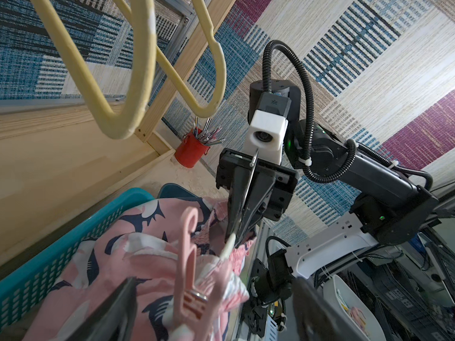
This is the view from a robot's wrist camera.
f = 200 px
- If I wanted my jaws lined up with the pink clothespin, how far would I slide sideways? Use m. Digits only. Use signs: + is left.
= +0.008
